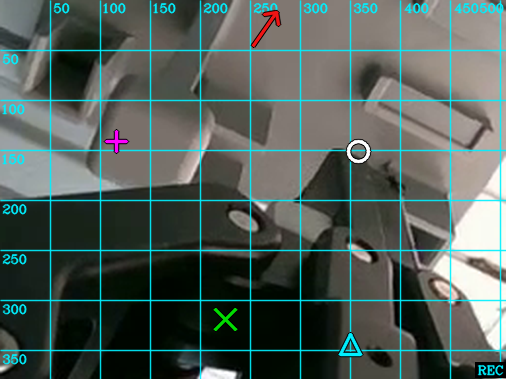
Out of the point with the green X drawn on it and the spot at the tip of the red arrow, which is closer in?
the point with the green X drawn on it
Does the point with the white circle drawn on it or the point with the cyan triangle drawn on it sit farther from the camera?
the point with the white circle drawn on it
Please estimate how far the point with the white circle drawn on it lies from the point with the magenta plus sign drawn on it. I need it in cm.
16.9 cm
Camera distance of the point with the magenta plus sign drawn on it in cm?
21.8 cm
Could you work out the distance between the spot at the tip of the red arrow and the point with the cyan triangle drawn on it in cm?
26.0 cm
